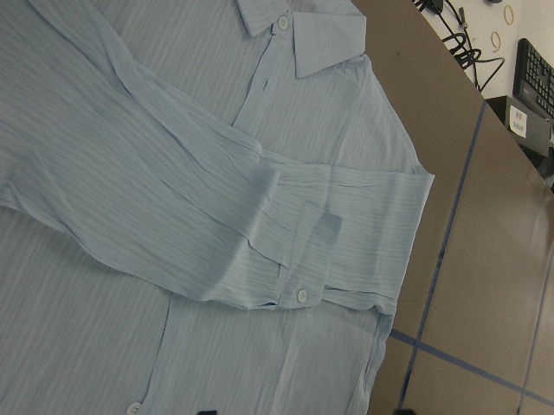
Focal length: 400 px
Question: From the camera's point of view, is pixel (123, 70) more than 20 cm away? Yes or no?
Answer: Yes.

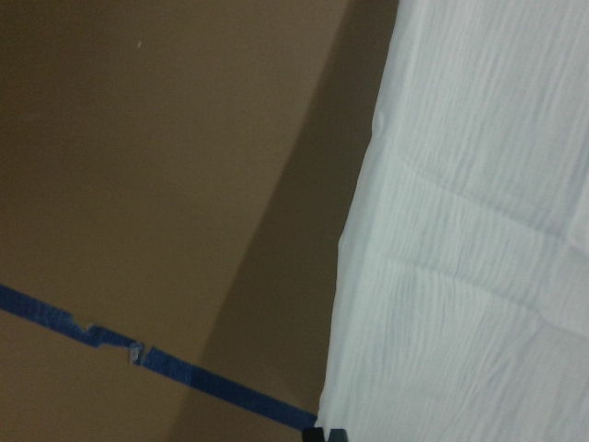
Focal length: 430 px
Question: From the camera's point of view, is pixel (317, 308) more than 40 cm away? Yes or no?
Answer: No.

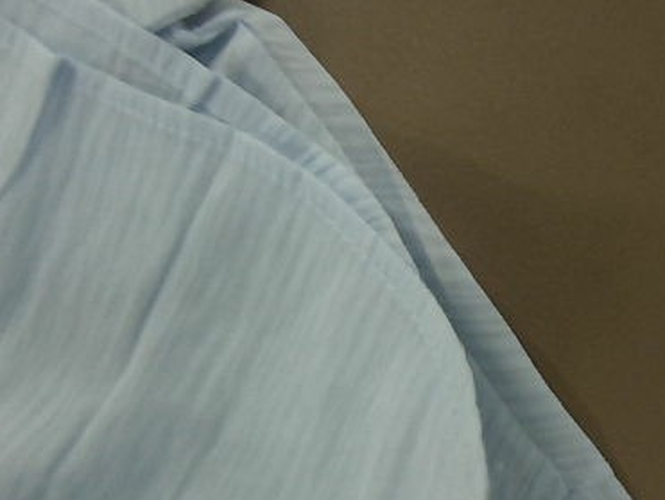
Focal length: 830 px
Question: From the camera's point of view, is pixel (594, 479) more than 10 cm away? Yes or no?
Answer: Yes.

